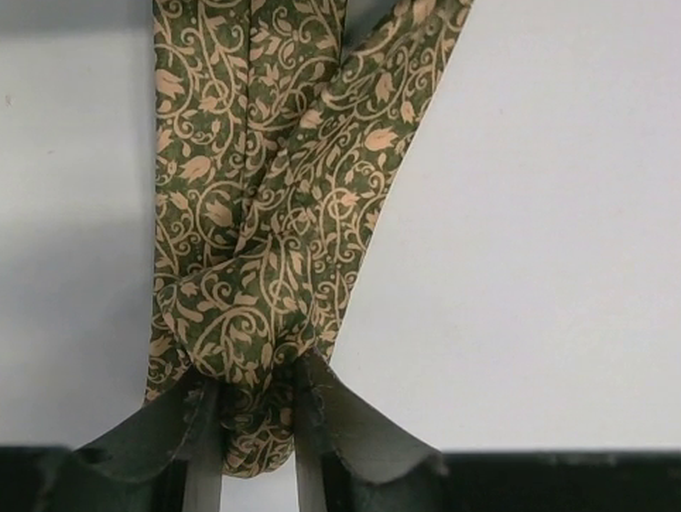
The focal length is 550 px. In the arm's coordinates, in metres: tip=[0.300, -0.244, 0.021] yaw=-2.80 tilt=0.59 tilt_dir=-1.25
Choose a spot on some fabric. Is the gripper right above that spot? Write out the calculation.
Fabric: at (284, 139)
Where the gripper would land: (259, 354)
Gap right in the image ≈ 0.007 m
Gap up in the image ≈ 0.056 m
Image right, in the arm's axes = (cos(yaw), sin(yaw)) = (cos(-2.80), sin(-2.80)) = (-0.942, -0.335)
Image up, in the arm's axes = (-sin(yaw), cos(yaw)) = (0.335, -0.942)
Move = gap right × image right + gap up × image up = 0.007 × (-0.942, -0.335) + 0.056 × (0.335, -0.942) = (0.012, -0.055) m
Target = tip + move = (0.300, -0.244) + (0.012, -0.055) = (0.312, -0.299) m
Distance to move = √(0.012² + (-0.055)²) = 0.056 m
Lined up (within 0.02 m)? 0.056 ≥ 0.02, so no
